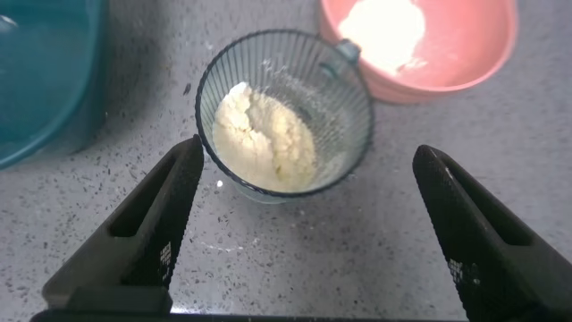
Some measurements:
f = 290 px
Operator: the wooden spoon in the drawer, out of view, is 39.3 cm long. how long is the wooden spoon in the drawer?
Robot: the wooden spoon is 39.3 cm long.
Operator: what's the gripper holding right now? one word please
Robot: nothing
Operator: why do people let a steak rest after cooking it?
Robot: resting lets the juices settle back into the meat so fewer run out when you cut it.
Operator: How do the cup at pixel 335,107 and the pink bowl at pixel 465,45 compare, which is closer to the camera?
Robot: The cup
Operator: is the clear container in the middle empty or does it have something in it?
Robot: it has some pale, cream-coloured stuff in it.
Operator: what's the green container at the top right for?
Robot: the container at the top right is actually pink, not green, and the photo doesn't show what it's for.
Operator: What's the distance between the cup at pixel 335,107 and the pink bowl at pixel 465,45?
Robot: 0.157 m
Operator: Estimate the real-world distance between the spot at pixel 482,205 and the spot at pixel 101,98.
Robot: 0.222 m
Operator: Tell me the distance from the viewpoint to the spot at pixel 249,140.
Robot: 0.163 m
